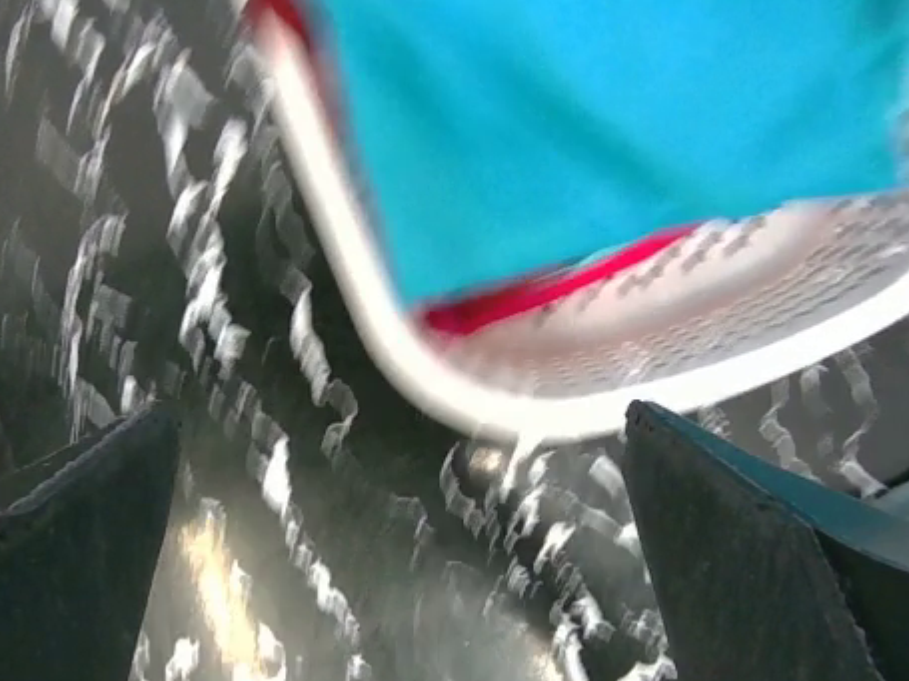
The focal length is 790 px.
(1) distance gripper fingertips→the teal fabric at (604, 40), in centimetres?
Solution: Something like 16.6 cm.
